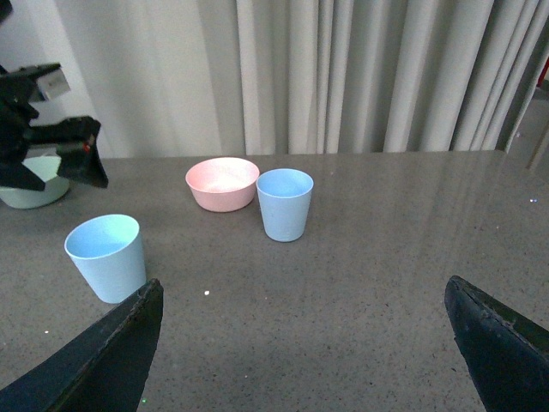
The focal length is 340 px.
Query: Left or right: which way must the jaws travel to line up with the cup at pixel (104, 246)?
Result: left
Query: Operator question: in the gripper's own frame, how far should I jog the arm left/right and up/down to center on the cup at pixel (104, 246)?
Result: 21.1 cm to the left / 16.9 cm down
